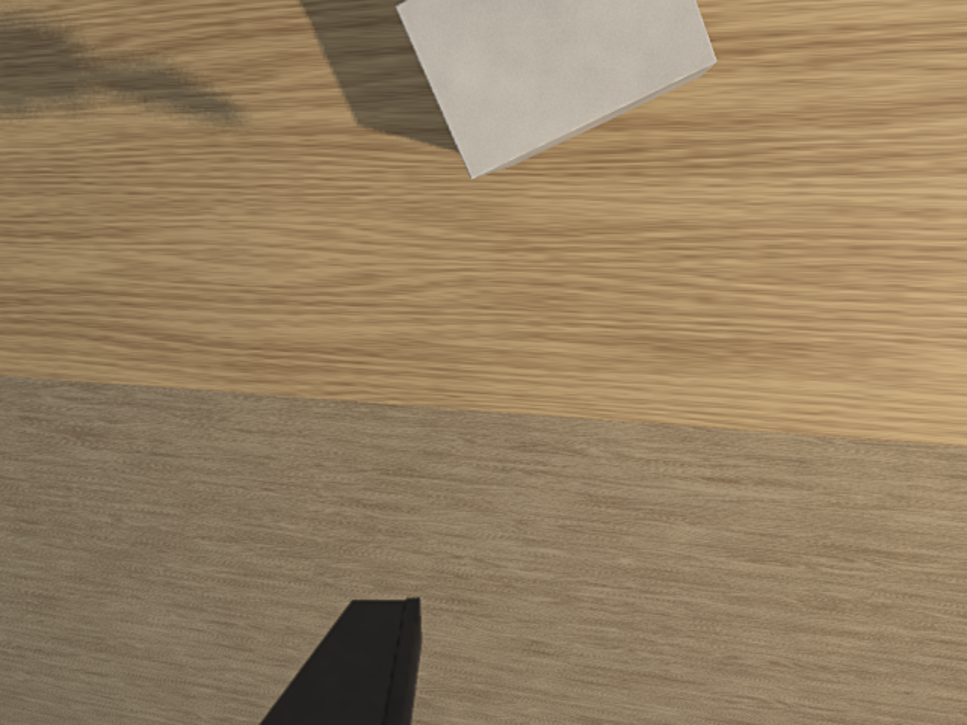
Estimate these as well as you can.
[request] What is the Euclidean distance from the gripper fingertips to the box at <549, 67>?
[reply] Approximately 9.5 inches
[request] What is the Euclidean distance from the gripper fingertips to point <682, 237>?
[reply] Approximately 12.5 inches
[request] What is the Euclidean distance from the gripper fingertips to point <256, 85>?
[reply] Approximately 16.2 inches
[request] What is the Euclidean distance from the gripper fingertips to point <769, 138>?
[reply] Approximately 12.8 inches
